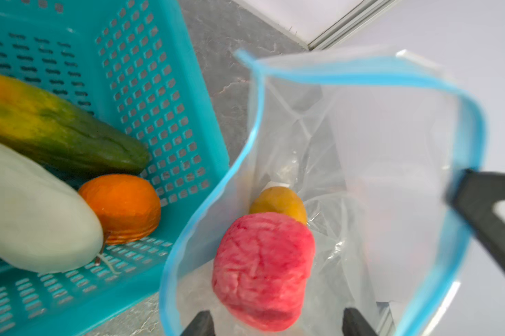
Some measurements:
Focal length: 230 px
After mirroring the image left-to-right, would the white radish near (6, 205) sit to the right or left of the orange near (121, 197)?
Right.
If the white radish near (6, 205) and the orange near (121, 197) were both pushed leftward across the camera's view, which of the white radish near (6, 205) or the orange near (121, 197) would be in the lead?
The white radish.
